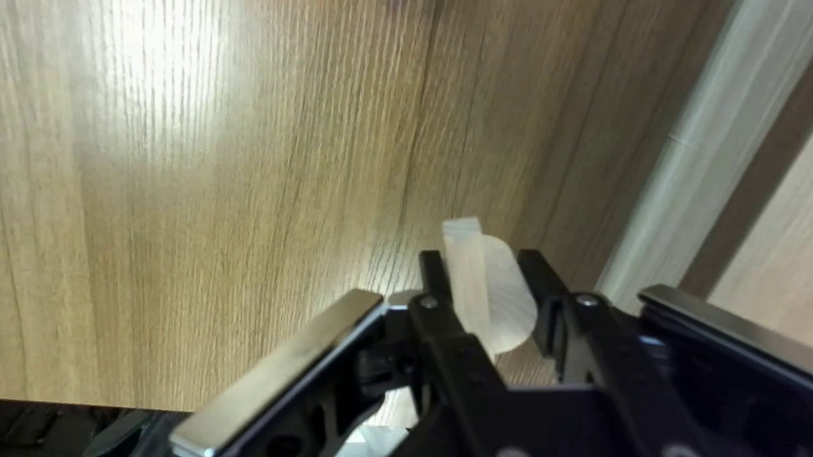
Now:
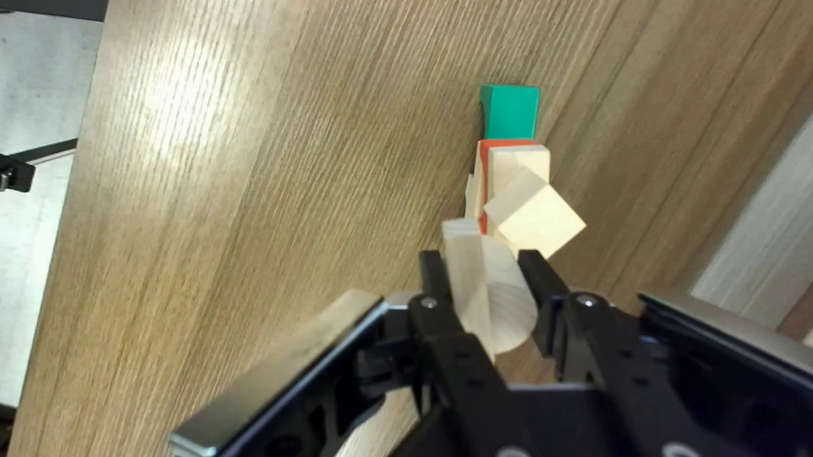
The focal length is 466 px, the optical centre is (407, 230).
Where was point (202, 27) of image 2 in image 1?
out of view
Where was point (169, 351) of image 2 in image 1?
[61, 216]
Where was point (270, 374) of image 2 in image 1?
on the gripper
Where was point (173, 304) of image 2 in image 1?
[38, 149]
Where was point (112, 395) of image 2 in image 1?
[20, 283]
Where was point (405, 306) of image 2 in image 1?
on the gripper
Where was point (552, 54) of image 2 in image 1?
out of view
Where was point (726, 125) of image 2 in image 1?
out of view
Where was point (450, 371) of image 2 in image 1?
on the gripper
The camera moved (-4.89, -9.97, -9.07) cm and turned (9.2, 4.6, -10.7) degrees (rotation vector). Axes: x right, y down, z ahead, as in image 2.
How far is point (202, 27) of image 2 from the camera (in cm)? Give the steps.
Same point in image 1: out of view, so can't triangulate
Estimated depth: about 28.5 cm
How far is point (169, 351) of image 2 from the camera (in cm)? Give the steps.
Same point in image 1: (61, 216)
Lens distortion: small
Corrected for the turn = (61, 216) rotated by (-9.2, -4.6, 10.7) degrees = (3, 220)
Shift in x = 3 - 169 = -166 px
Pixels from centre = 3 - 407 = -404 px
Depth = (focal length * move right - pixels from centre * move ahead) / shift = (466 * (-4.89) - (-404) * (-9.07)) / (-166) = (-2278.74 - 3664.28) / (-166) = -5943.02 / (-166) = 35.8 cm
